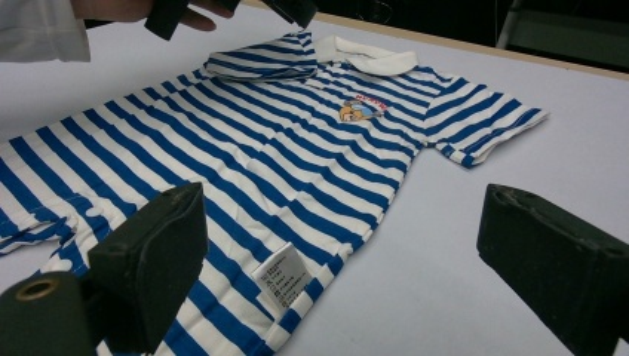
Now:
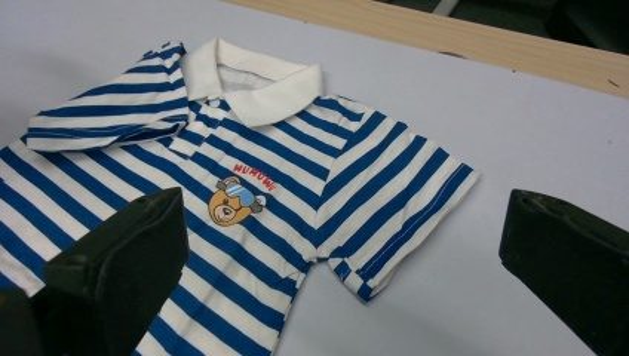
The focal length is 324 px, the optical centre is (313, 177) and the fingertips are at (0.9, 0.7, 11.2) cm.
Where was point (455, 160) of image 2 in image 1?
[527, 106]
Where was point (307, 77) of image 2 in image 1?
[408, 55]
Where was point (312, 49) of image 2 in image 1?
[405, 49]
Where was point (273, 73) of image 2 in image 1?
[379, 55]
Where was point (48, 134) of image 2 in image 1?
[220, 63]
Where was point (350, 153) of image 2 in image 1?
[445, 97]
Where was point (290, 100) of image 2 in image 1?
[395, 66]
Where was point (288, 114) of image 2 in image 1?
[395, 73]
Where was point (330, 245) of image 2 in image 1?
[436, 137]
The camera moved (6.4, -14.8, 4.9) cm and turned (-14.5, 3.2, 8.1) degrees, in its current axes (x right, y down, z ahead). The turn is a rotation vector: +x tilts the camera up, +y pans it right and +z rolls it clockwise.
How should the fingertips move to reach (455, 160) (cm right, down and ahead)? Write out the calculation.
Match in image 1: (527, 106)
Lens distortion: small
Without the rotation = (527, 106) rotated by (14.5, -3.2, -8.1) degrees = (504, -14)
Disparity in y = -14 − 160 = -174 px
Pixels from centre = -14 − 177 = -191 px
Depth = (focal length × move down − pixels from centre × move ahead) ÷ disparity = (324 × (-14.8) − (-191) × 4.9) ÷ (-174) = (-4795.2 − (-935.9)) ÷ (-174) = -3859.3 ÷ (-174) = 22.2 cm
Right of the camera = (x − centre x) × depth ÷ focal length = (455 − 313) × 22.2 ÷ 324 = 9.7 cm
Down from the camera = (y − centre y) × depth ÷ focal length = (160 − 177) × 22.2 ÷ 324 = -1.2 cm
Offset = (right, down, depth) − fingertips = (9.7, -1.2, 22.2) − (0.9, 0.7, 11.2) = (8.8, -1.9, 11.0) cm
Between the fingers? no
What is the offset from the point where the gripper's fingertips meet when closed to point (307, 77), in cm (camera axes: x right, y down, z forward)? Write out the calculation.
Match in image 1: (408, 55)
Lens distortion: small
Without the rotation = (408, 55) rotated by (14.5, -3.2, -8.1) degrees = (374, -61)
Disparity in y = -61 − 77 = -138 px
Pixels from centre = -61 − 177 = -238 px
Depth = (focal length × move down − pixels from centre × move ahead) ÷ disparity = (324 × (-14.8) − (-238) × 4.9) ÷ (-138) = (-4795.2 − (-1166.2)) ÷ (-138) = -3629 ÷ (-138) = 26.3 cm
Right of the camera = (x − centre x) × depth ÷ focal length = (307 − 313) × 26.3 ÷ 324 = -0.5 cm
Down from the camera = (y − centre y) × depth ÷ focal length = (77 − 177) × 26.3 ÷ 324 = -8.1 cm
Offset = (right, down, depth) − fingertips = (-0.5, -8.1, 26.3) − (0.9, 0.7, 11.2) = (-1.4, -8.8, 15.1) cm
Between the fingers? no
